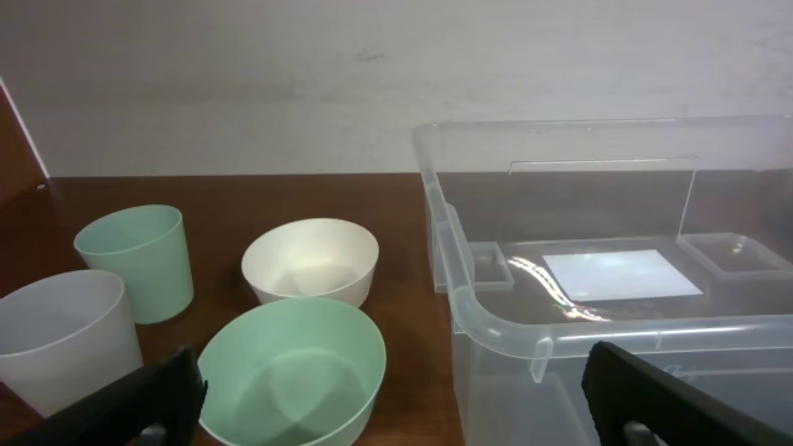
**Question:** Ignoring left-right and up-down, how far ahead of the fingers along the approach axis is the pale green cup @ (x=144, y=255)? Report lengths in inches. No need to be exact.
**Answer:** 8 inches.

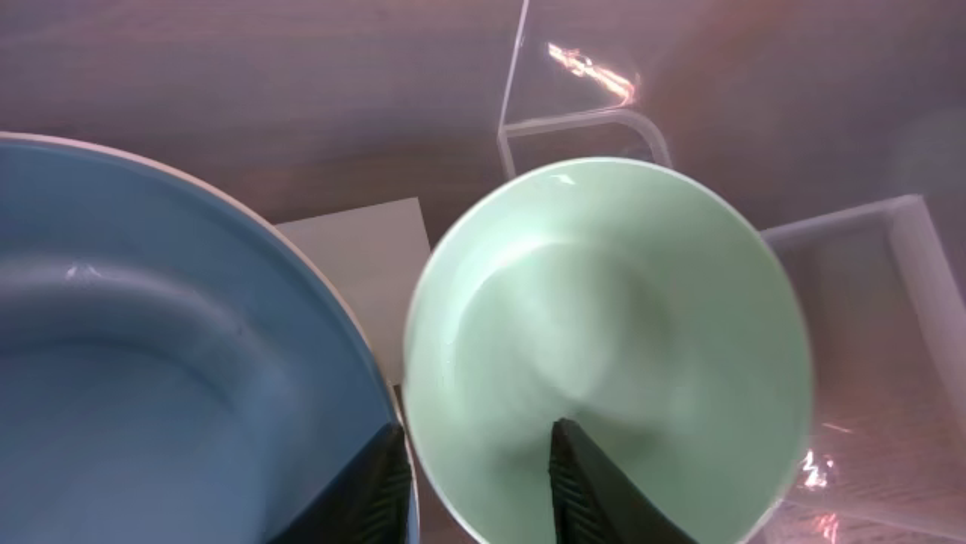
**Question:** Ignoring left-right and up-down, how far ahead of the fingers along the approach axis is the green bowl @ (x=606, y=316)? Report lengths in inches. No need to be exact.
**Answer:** 3 inches.

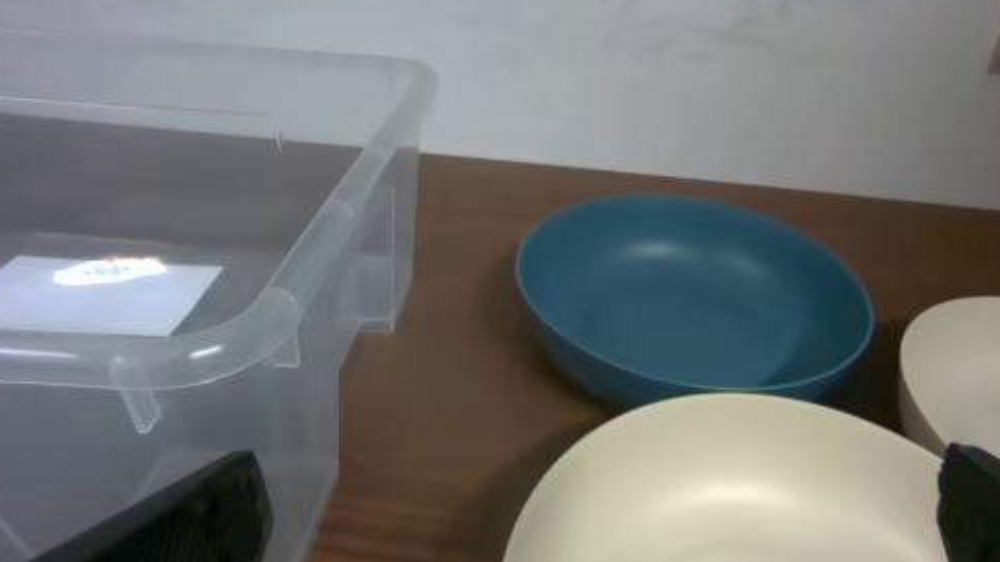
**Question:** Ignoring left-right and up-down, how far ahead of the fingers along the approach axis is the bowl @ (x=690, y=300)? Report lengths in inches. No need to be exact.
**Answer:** 12 inches.

